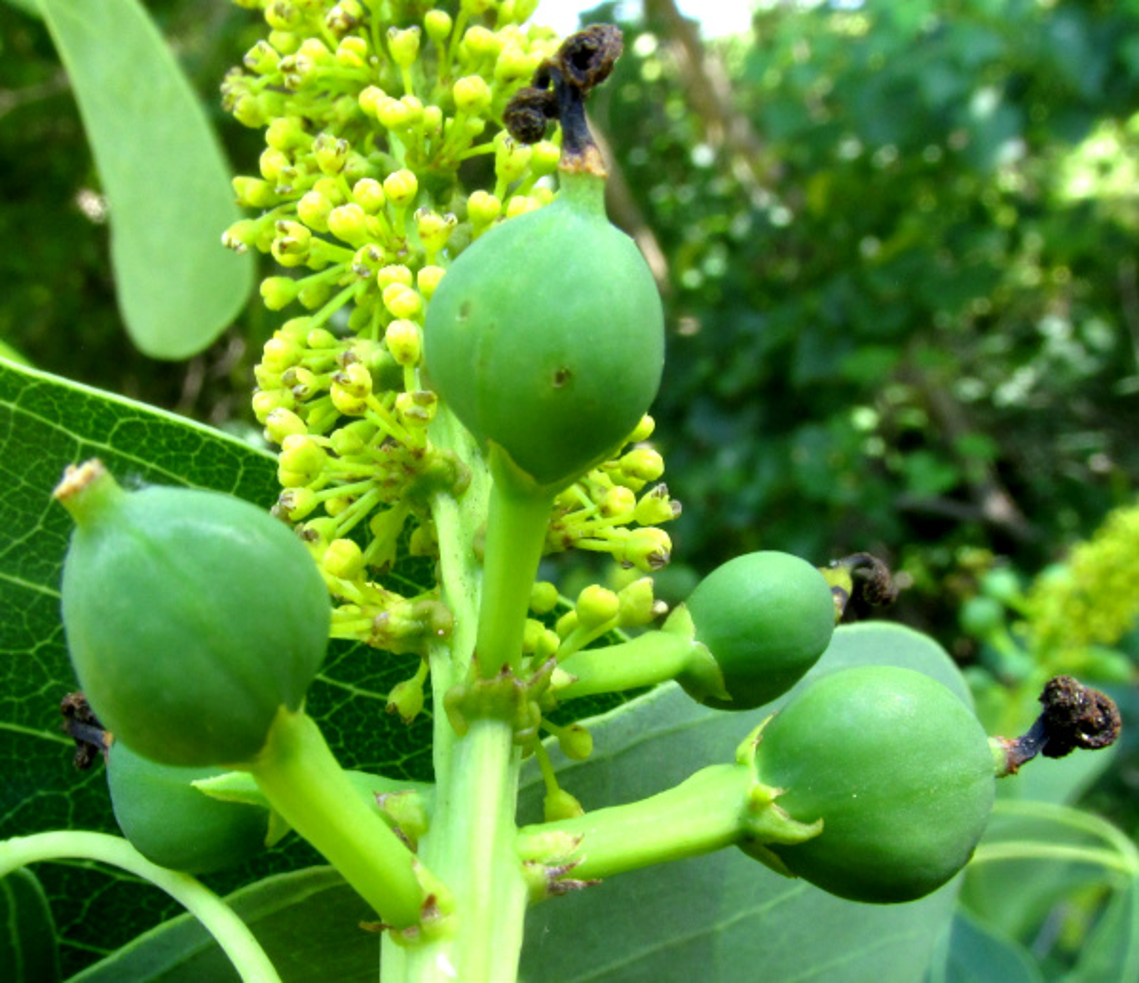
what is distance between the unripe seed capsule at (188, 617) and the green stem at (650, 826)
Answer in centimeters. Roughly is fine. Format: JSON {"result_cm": 2}
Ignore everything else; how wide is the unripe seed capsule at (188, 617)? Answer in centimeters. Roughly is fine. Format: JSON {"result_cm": 1}
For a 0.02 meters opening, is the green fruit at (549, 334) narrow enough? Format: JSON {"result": true}
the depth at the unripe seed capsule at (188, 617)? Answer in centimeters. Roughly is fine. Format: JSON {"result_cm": 6}
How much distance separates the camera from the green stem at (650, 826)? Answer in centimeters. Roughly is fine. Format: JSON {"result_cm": 7}
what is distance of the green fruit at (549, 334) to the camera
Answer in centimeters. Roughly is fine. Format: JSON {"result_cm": 7}
